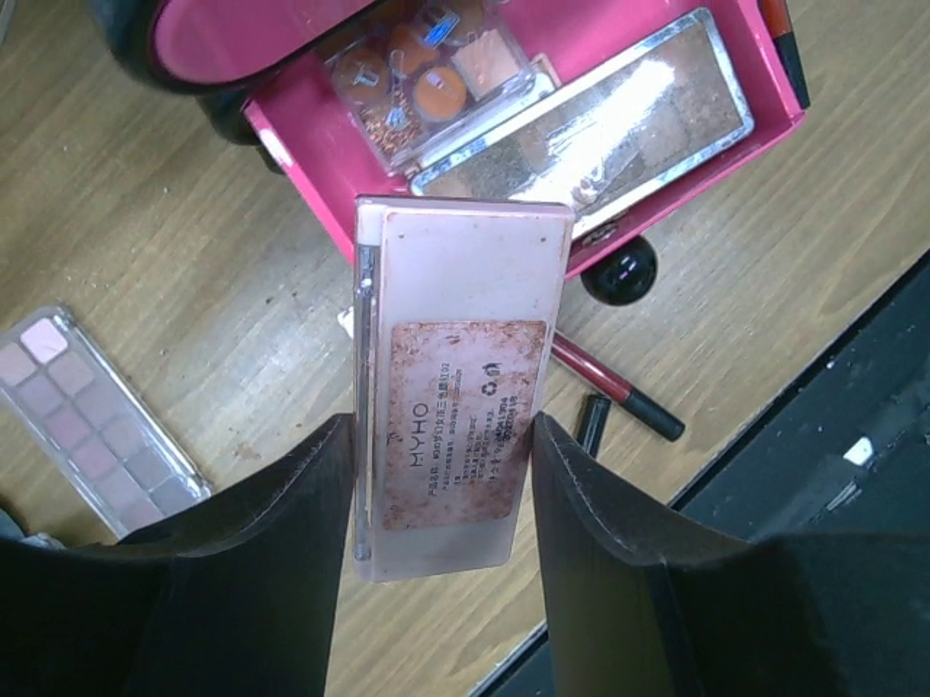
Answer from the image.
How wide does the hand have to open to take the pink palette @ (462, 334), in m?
about 0.044 m

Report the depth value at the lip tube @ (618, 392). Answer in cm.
about 30.4 cm

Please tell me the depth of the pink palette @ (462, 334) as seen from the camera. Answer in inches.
about 5.0 in

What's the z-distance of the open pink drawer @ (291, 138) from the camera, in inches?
about 7.8 in

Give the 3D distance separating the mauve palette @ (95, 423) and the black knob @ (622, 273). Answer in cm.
about 27.8 cm

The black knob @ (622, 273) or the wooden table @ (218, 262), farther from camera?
the wooden table

